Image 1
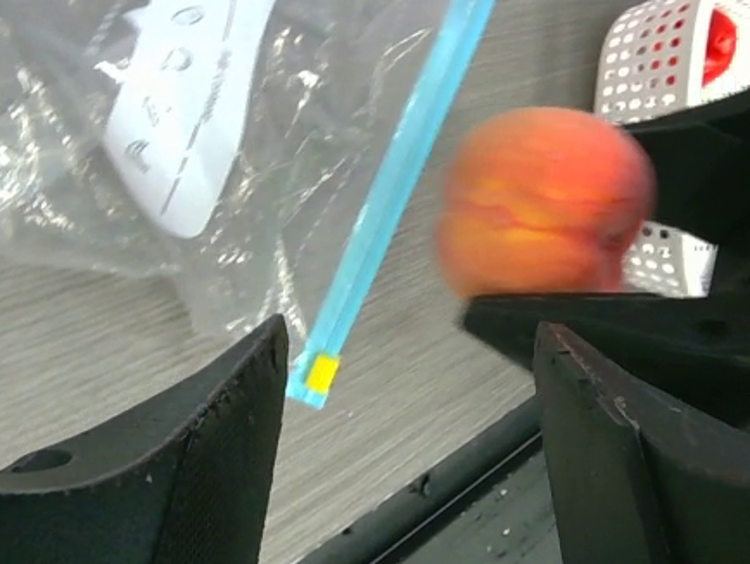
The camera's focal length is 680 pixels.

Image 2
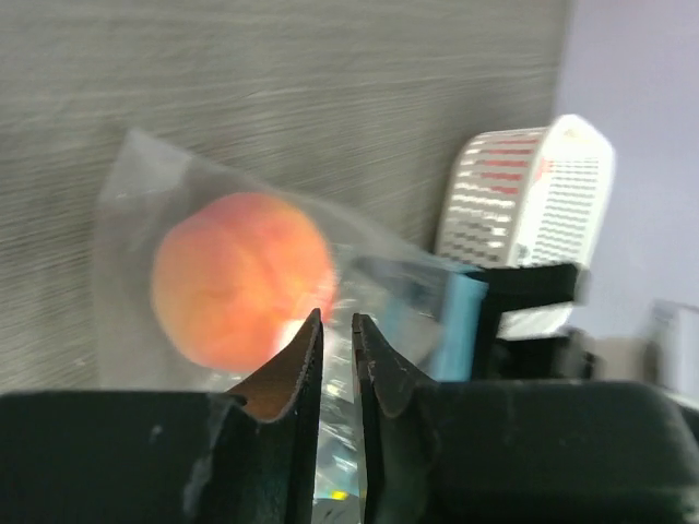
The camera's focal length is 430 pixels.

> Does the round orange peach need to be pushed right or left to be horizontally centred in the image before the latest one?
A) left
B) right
A
